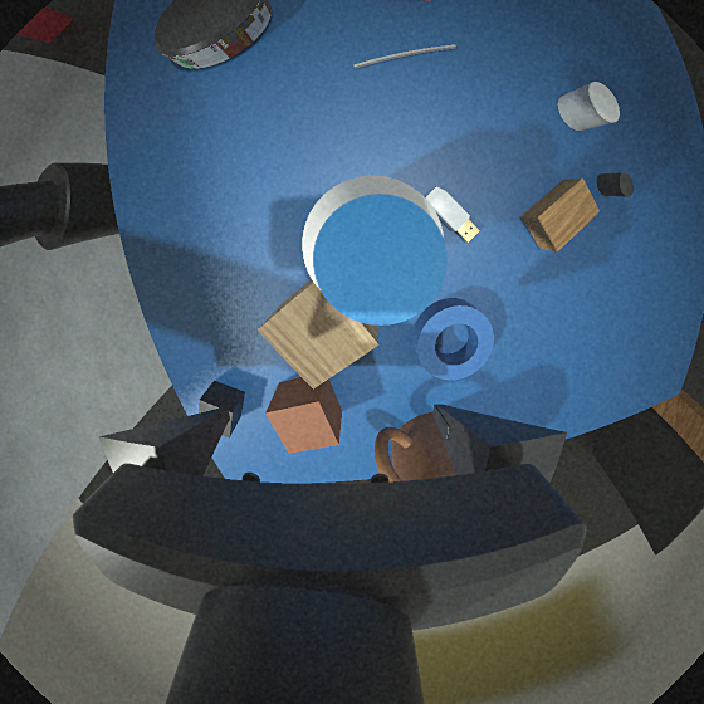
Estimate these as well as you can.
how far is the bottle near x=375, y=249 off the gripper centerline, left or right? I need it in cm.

1.5 cm to the right, approximately.

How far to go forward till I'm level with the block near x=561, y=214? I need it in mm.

I'd say 36 mm.

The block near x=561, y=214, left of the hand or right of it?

Right, judging by the image.

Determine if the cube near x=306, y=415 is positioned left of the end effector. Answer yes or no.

Yes.

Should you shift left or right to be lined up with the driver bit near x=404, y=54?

right

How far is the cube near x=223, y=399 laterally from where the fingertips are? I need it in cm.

Roughly 9.4 cm to the left.

